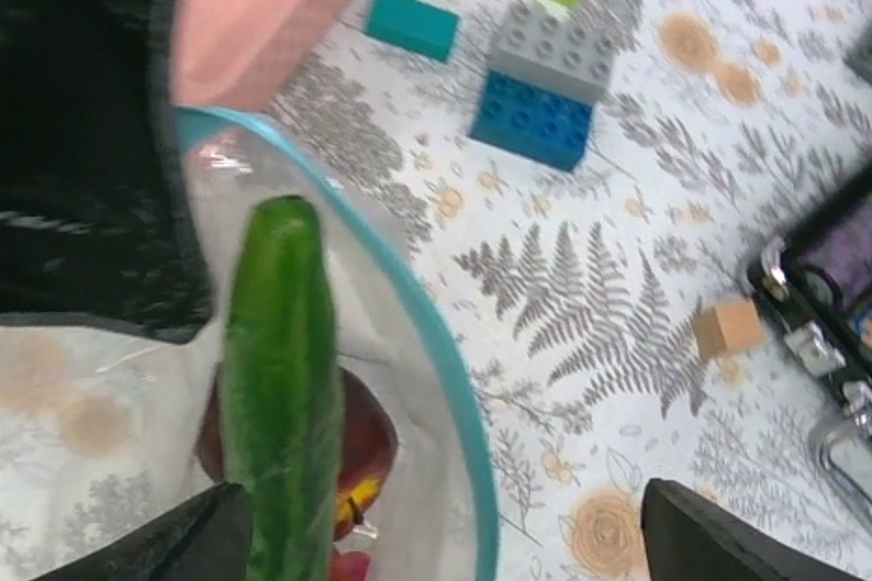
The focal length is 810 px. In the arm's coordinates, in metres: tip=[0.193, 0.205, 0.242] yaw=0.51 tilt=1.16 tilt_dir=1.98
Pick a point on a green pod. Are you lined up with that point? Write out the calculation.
Green pod: pixel (279, 355)
Where the gripper would land if lowered straight down: (327, 577)
Error right in the image: about -0.031 m
Error up in the image: about 0.035 m
Image right, in the arm's axes = (cos(yaw), sin(yaw)) = (cos(0.51), sin(0.51)) = (0.873, 0.488)
Image up, in the arm's axes = (-sin(yaw), cos(yaw)) = (-0.488, 0.873)
Move = error right * image right + error up * image up = -0.031 * (0.873, 0.488) + 0.035 * (-0.488, 0.873) = (-0.044, 0.015) m
Target = tip + move = (0.193, 0.205) + (-0.044, 0.015) = (0.149, 0.220) m
Distance to move = sqrt((-0.044)^2 + 0.015^2) = 0.046 m
Lined up (within 0.02 m)? 0.046 >= 0.02, so no
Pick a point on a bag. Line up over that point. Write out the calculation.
Bag: pixel (19, 438)
Where the gripper would land if lowered straight down: (327, 577)
Error right in the image: about -0.137 m
Error up in the image: about 0.057 m
Image right, in the arm's axes = (cos(yaw), sin(yaw)) = (cos(0.51), sin(0.51)) = (0.873, 0.488)
Image up, in the arm's axes = (-sin(yaw), cos(yaw)) = (-0.488, 0.873)
Move = error right * image right + error up * image up = -0.137 * (0.873, 0.488) + 0.057 * (-0.488, 0.873) = (-0.147, -0.017) m
Target = tip + move = (0.193, 0.205) + (-0.147, -0.017) = (0.046, 0.188) m
Distance to move = sqrt((-0.147)^2 + (-0.017)^2) = 0.148 m
Lined up before the move (within 0.02 m)? 0.148 >= 0.02, so no
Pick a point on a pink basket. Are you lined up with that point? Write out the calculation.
Pink basket: pixel (273, 17)
Where the gripper would land if lowered straight down: (327, 577)
Error right in the image: about -0.041 m
Error up in the image: about 0.244 m
Image right, in the arm's axes = (cos(yaw), sin(yaw)) = (cos(0.51), sin(0.51)) = (0.873, 0.488)
Image up, in the arm's axes = (-sin(yaw), cos(yaw)) = (-0.488, 0.873)
Move = error right * image right + error up * image up = -0.041 * (0.873, 0.488) + 0.244 * (-0.488, 0.873) = (-0.155, 0.193) m
Target = tip + move = (0.193, 0.205) + (-0.155, 0.193) = (0.038, 0.398) m
Distance to move = sqrt((-0.155)^2 + 0.193^2) = 0.248 m
Lined up (within 0.02 m)? 0.248 >= 0.02, so no
